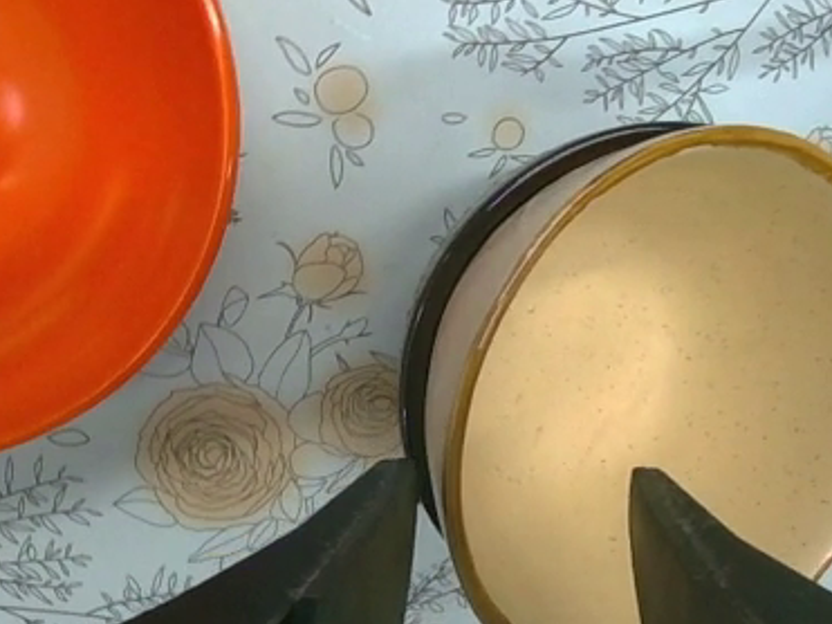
Q: Is the orange bowl near column 34, row 113 within a 50 millimetres straight-line reach from the fingertips of the gripper?
A) No B) Yes
A: A
Q: To get the speckled beige bowl near column 687, row 306 to the orange bowl near column 34, row 113, which way does it have to go in the frame: down or up?
A) up B) down
A: A
Q: Are the robot's fingers to the right of the speckled beige bowl near column 687, row 306?
A) Yes B) No
A: B
Q: Would a 75 millimetres forward shift leave the gripper's fingertips beyond the speckled beige bowl near column 687, row 306?
A) No B) Yes
A: B
